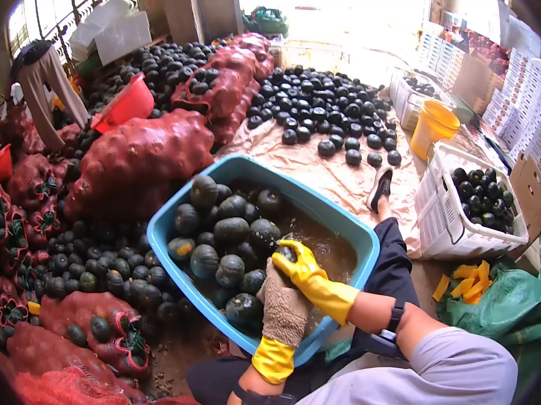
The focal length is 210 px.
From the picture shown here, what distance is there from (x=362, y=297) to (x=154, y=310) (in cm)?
65.3

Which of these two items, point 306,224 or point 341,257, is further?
point 306,224

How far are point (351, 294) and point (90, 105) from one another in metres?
2.774

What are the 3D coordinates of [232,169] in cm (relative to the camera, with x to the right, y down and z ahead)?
(-13.9, -12.0, 74.4)

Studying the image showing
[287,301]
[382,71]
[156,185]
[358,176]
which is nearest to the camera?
[287,301]

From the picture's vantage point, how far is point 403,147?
1.114 metres

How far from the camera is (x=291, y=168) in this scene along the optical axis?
1076mm

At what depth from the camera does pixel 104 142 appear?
701 millimetres

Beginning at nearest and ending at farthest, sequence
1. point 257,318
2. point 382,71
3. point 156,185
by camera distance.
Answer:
point 257,318, point 156,185, point 382,71

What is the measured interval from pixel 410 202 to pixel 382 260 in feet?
1.645

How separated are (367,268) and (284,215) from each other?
0.318m

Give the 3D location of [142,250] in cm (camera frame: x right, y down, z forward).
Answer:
(-65.1, 25.0, 89.5)

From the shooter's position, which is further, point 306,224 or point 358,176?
point 358,176

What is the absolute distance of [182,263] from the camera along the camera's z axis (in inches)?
22.14

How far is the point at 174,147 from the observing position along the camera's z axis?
884mm

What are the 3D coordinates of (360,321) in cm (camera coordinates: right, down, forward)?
(16.6, 22.0, 31.1)

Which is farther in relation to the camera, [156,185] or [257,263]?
[156,185]

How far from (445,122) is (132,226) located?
1.866 metres

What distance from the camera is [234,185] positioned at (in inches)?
30.07

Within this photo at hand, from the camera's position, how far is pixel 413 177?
3.234ft

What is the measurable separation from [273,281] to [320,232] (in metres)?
0.295

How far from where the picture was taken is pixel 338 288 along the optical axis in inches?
14.56

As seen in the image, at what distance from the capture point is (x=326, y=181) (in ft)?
3.360
